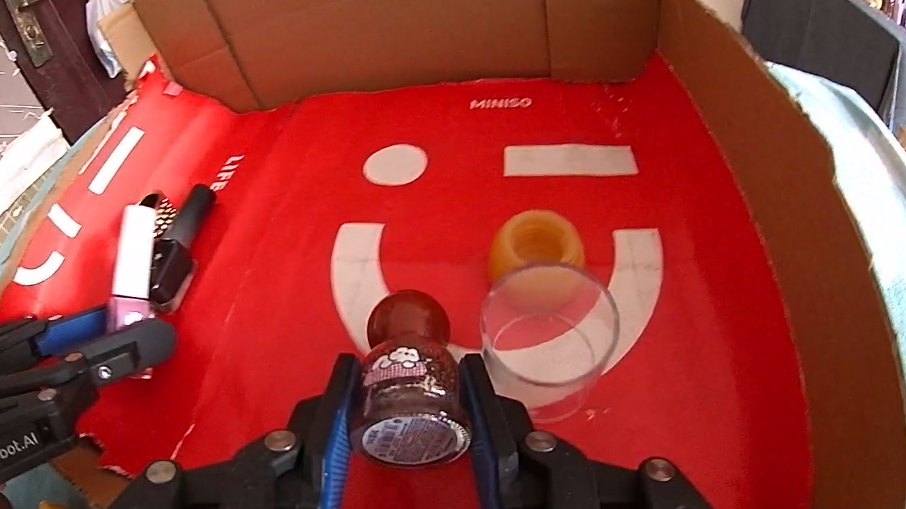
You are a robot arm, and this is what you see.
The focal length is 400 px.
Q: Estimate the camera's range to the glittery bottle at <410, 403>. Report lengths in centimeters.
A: 9 centimeters.
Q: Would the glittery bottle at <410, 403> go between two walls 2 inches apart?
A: Yes.
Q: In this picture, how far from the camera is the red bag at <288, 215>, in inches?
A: 8 inches.
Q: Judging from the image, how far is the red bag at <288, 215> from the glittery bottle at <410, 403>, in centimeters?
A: 14 centimeters.
